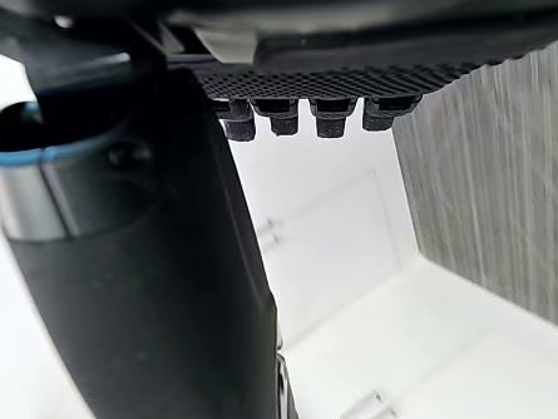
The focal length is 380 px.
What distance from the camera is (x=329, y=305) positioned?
124.9 centimetres

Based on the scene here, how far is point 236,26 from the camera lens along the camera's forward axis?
0.054 meters

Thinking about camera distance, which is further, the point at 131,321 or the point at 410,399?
the point at 410,399

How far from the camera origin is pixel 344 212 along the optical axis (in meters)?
1.182

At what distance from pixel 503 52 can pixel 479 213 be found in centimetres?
117.3

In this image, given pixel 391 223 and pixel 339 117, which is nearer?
pixel 339 117

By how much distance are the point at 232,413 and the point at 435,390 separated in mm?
1099

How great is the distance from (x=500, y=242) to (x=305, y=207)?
57.4 cm

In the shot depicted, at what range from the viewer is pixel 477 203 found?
3.539 feet

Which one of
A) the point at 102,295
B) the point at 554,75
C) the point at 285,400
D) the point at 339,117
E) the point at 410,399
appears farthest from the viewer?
the point at 410,399

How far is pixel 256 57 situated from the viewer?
64 millimetres

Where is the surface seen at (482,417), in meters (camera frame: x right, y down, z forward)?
(0.486, 0.497, 0.885)

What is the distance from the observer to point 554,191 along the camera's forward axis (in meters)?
0.853

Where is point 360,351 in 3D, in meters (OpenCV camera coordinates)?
(0.252, 0.440, 1.160)

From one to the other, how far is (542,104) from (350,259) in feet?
2.223

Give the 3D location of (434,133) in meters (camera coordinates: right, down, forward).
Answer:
(0.457, -0.222, 1.095)

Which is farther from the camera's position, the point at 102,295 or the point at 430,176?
the point at 430,176

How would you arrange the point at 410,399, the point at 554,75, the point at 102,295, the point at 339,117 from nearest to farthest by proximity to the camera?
the point at 102,295 < the point at 339,117 < the point at 554,75 < the point at 410,399

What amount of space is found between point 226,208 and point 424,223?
1.395 meters

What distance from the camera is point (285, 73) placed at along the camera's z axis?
7.8 cm

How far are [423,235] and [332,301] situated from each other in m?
0.433

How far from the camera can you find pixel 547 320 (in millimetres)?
1037

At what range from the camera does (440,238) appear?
4.299 ft
